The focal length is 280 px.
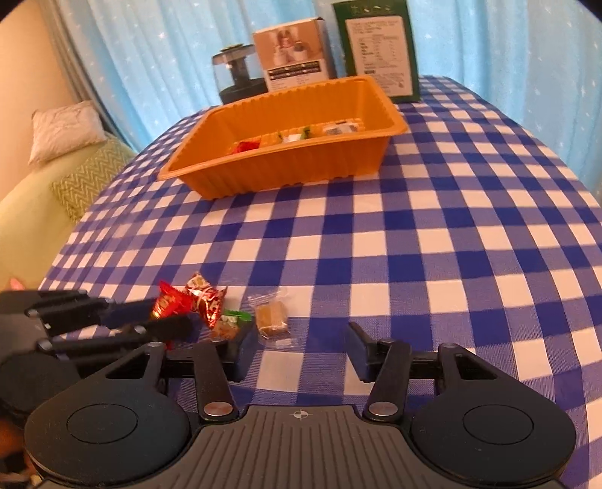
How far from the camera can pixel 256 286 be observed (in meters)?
0.228

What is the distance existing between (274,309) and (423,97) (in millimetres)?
501

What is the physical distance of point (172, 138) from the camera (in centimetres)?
60.7

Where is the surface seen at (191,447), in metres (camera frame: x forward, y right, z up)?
(0.043, -0.021, -0.037)

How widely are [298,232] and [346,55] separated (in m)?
0.351

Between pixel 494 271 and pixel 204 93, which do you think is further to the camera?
pixel 204 93

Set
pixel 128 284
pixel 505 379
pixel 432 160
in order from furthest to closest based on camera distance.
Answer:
pixel 432 160 > pixel 128 284 > pixel 505 379

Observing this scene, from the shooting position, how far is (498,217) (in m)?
0.213

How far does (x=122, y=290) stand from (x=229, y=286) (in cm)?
14.1

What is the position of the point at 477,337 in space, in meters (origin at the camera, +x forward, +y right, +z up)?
(0.152, 0.115, -0.050)

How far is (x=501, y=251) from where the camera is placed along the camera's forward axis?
189mm

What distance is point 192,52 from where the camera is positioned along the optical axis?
78.5 cm

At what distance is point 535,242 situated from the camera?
18.3cm

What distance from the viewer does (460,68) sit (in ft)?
1.763

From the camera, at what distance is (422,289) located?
0.189m

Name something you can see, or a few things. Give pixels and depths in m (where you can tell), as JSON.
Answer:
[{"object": "tan candy", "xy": [272, 321], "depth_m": 0.188}, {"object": "tray", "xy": [282, 173], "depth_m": 0.298}, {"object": "green box", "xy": [380, 49], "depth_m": 0.362}, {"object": "red candy", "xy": [167, 303], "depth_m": 0.191}, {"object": "white box", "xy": [294, 56], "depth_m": 0.458}, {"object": "pillow", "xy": [64, 128]}]

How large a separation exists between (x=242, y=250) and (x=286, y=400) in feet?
0.485

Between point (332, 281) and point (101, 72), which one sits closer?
point (332, 281)
